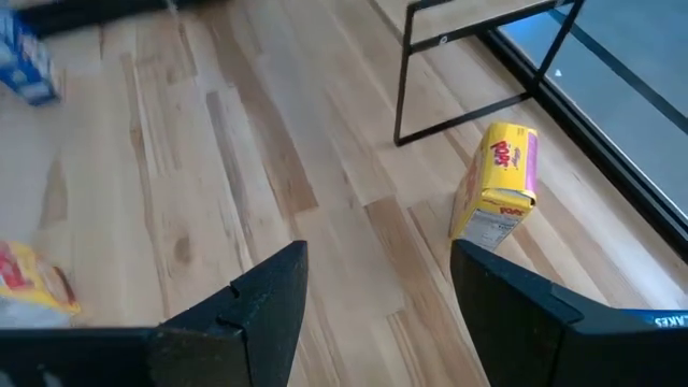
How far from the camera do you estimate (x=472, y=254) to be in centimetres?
9.2

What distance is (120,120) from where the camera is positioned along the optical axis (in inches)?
18.38

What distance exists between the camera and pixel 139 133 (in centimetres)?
45.5

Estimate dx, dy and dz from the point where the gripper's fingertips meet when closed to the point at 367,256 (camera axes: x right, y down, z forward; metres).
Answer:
(0.006, 0.047, 0.258)

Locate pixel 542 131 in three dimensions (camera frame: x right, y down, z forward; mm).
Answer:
(242, -79, 440)

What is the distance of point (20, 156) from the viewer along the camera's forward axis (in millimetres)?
442

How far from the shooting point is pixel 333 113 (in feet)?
1.519

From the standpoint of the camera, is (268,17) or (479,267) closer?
(479,267)

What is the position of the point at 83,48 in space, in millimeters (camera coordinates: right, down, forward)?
(-419, -227, 540)

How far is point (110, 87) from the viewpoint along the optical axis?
1.633 feet

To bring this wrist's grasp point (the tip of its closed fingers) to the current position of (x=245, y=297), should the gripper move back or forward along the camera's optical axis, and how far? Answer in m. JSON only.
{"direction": "back", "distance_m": 0.040}

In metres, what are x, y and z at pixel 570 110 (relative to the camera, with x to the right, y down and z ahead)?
(0.275, -0.105, 0.435)

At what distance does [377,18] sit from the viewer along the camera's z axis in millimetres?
557

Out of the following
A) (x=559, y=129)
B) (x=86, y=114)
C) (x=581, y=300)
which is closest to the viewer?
(x=581, y=300)

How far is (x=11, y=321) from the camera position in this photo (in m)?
0.291

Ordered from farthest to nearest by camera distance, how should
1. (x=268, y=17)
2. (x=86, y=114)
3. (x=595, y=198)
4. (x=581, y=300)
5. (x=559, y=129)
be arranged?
(x=268, y=17)
(x=86, y=114)
(x=559, y=129)
(x=595, y=198)
(x=581, y=300)

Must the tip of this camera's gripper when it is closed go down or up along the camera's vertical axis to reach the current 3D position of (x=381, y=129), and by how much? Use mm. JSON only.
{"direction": "up", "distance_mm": 101}

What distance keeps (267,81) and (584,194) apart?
43.0 cm

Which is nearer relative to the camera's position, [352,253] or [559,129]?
[352,253]

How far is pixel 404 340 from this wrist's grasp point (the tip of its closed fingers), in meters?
0.251

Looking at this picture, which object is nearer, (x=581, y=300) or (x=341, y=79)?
(x=581, y=300)

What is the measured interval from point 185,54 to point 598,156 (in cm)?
58.2

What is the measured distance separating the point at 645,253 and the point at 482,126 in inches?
8.70

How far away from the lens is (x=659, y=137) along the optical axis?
4.860ft

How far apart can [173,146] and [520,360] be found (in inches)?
18.32

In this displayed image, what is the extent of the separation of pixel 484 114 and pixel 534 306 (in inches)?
17.05

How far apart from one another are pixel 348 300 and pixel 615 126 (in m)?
1.697
